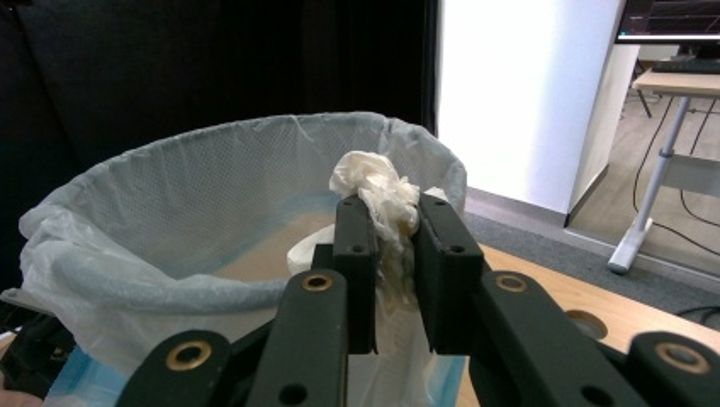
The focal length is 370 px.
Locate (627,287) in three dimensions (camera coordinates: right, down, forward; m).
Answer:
(1.040, 0.328, 1.421)

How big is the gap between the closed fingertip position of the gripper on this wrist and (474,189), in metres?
1.933

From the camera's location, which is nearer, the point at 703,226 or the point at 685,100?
the point at 685,100

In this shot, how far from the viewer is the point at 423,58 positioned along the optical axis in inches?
58.90

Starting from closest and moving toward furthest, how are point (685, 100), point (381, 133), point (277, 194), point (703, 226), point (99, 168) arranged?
point (99, 168), point (381, 133), point (277, 194), point (685, 100), point (703, 226)

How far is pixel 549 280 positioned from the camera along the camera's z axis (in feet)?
1.714

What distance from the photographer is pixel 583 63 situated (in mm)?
1434

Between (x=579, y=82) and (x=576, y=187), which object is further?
(x=576, y=187)

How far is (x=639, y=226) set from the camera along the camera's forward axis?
158.1cm

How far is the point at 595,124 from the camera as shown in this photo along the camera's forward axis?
1.578 metres

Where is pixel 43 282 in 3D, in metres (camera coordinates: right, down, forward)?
(-0.126, 0.032, 0.146)

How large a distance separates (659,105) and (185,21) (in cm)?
381.6

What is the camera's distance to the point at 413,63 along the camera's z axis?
1.527 m

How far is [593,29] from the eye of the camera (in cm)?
137.3

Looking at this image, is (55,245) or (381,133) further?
(381,133)

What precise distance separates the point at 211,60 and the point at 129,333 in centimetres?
131.0

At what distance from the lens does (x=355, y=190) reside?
120mm

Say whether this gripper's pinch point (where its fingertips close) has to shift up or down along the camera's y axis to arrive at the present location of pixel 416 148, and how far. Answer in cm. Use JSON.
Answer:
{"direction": "up", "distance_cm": 4.6}

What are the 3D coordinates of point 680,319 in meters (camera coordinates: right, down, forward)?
(0.391, 0.143, 0.447)

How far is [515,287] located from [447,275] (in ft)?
0.043

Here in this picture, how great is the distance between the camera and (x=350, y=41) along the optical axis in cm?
158.4

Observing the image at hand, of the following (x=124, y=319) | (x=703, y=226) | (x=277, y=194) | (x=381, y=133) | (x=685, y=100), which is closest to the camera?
(x=124, y=319)

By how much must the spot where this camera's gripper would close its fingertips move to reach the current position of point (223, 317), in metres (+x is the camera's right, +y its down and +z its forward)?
(-0.053, 0.031, 0.006)

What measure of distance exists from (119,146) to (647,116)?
378.3 centimetres

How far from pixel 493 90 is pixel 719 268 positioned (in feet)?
3.694

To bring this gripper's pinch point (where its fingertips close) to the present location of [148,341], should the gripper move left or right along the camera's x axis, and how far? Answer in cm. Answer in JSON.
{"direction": "left", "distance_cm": 9.0}
